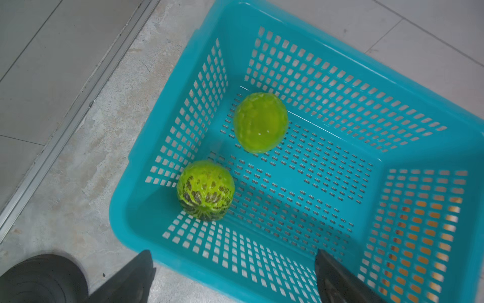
(1) Lateral shift needed to align the end effector with the blue basket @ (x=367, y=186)? Roughly is fine.
Solution: 21 cm right
(2) How far does the TCP still need to travel forward to reach the level of the blue basket? Roughly is fine.
Solution: 16 cm
